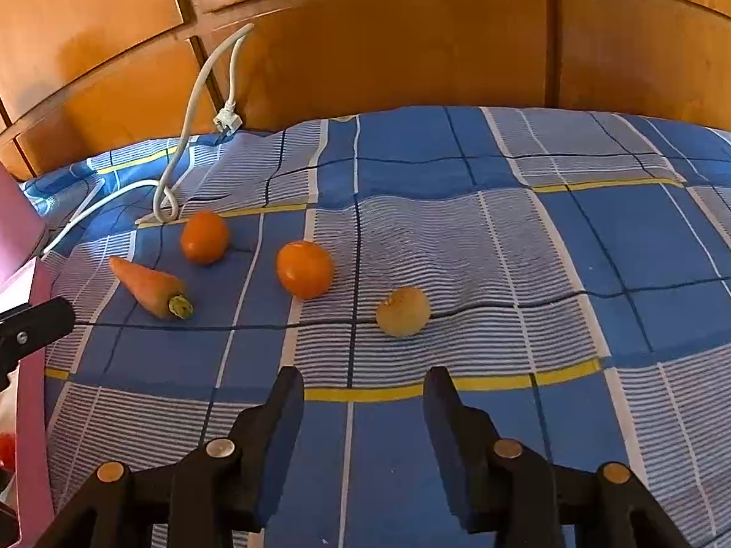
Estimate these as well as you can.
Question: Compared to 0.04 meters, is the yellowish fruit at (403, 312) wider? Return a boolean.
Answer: False

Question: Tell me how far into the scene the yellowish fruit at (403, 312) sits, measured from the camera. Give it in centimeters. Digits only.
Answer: 19.1

